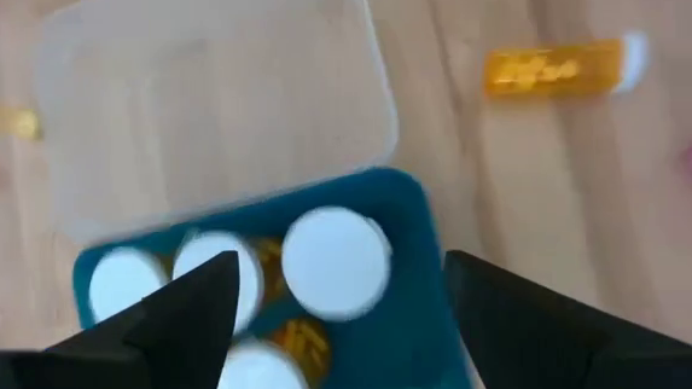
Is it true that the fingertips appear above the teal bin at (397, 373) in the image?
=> Yes
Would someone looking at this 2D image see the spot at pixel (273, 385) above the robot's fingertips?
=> No
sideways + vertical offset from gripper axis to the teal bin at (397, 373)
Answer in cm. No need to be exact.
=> 4 cm right and 11 cm down
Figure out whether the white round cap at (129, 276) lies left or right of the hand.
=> Left
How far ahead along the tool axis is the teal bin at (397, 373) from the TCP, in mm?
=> 76 mm
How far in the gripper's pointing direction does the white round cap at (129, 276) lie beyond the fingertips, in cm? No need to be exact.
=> 7 cm
